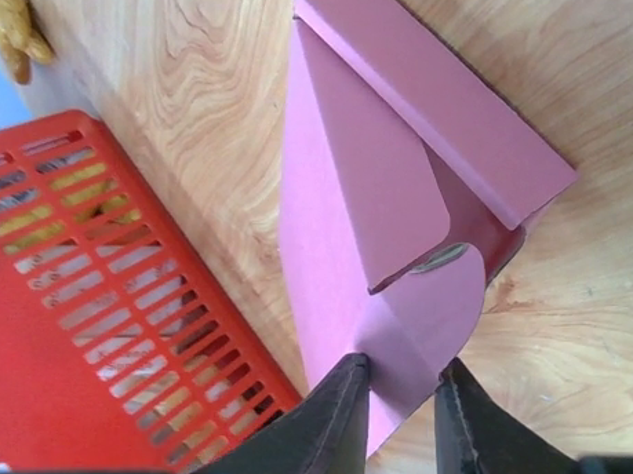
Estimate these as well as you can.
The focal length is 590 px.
### Q: lateral offset of the paper box at pixel (360, 205) from the end effector's fingertips. Report lengths in centimeters.
Left: 0.3 centimetres.

### Estimate how much forward motion is left before the fingertips draw level with the paper box at pixel (360, 205).
A. 1.1 centimetres
B. 0.3 centimetres
C. 2.2 centimetres
D. 0.6 centimetres
C

